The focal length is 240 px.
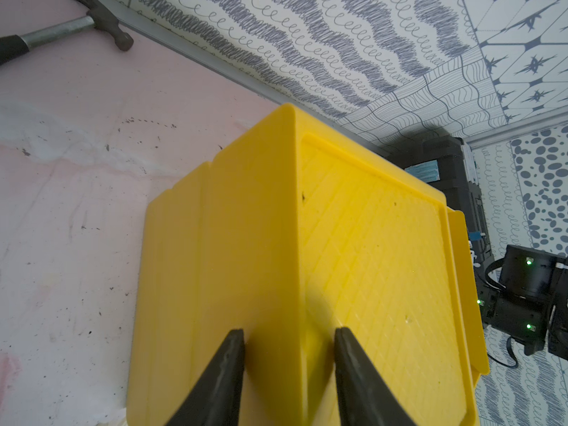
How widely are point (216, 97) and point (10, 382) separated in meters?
0.328

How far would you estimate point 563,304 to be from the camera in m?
0.315

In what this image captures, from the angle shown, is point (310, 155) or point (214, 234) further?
point (214, 234)

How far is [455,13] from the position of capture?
0.934 ft

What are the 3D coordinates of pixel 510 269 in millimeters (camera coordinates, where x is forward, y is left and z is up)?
(364, -354, -83)

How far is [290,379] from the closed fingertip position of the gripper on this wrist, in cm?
1.8

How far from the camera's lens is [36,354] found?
0.628ft

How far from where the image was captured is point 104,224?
23.1 cm

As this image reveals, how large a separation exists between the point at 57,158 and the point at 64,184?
2.3cm

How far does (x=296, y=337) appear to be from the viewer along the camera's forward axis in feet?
0.258

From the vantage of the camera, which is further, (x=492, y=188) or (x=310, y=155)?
(x=492, y=188)

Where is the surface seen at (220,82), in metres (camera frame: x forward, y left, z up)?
(0.345, 0.092, 0.177)

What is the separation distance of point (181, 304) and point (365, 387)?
0.123 metres

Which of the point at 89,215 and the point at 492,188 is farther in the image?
the point at 492,188

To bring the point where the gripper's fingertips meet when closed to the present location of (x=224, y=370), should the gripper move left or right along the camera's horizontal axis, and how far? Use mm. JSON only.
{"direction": "left", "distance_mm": 21}

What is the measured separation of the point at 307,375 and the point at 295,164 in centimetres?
6.9

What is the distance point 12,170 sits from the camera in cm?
19.7

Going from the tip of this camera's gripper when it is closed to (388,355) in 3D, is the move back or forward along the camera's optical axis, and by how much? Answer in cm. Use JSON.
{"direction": "forward", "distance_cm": 2.5}

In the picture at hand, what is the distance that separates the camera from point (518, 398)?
1.900 ft

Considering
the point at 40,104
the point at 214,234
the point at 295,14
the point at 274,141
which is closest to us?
the point at 274,141

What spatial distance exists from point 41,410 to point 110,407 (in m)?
0.046

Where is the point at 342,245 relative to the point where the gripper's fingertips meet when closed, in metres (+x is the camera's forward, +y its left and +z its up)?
(0.014, -0.025, 0.035)

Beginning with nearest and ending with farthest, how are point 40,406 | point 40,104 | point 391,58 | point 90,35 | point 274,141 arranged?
point 274,141 < point 40,406 < point 40,104 < point 90,35 < point 391,58

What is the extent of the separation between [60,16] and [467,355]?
1.508ft

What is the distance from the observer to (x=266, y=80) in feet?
1.283

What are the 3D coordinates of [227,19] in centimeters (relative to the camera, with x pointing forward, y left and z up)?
(29.2, 6.9, 22.4)

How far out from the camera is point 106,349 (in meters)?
0.218
